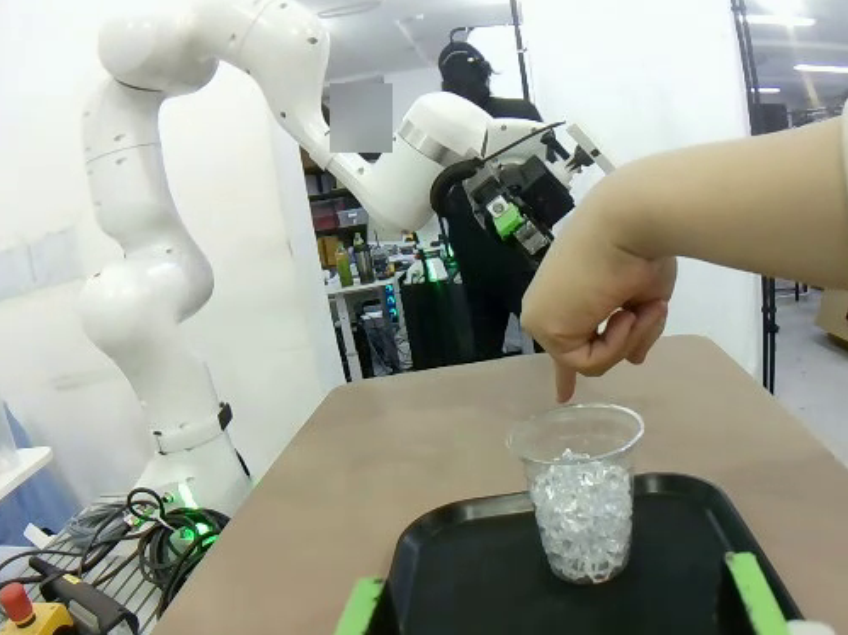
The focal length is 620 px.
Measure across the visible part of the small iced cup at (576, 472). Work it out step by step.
Actual size ≈ 12.1 cm
Endpoints: (576, 404), (576, 583)
Apparent size = 583 - 404 = 179 px
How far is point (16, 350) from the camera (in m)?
1.816
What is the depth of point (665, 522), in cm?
44.9
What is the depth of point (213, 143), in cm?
158.2
